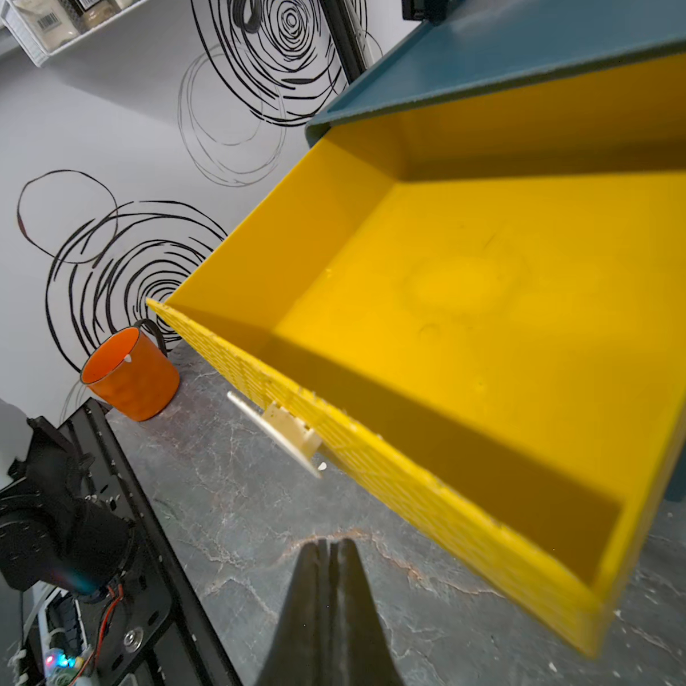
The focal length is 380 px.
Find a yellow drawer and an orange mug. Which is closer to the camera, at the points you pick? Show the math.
Yellow drawer: at (477, 289), depth ≈ 17.6 cm
Orange mug: at (130, 375), depth ≈ 45.9 cm
Compare the depths: 17.6 < 45.9
Closer to the camera: yellow drawer
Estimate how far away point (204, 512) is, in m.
0.36
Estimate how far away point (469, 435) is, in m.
0.14
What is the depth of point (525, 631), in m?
0.21
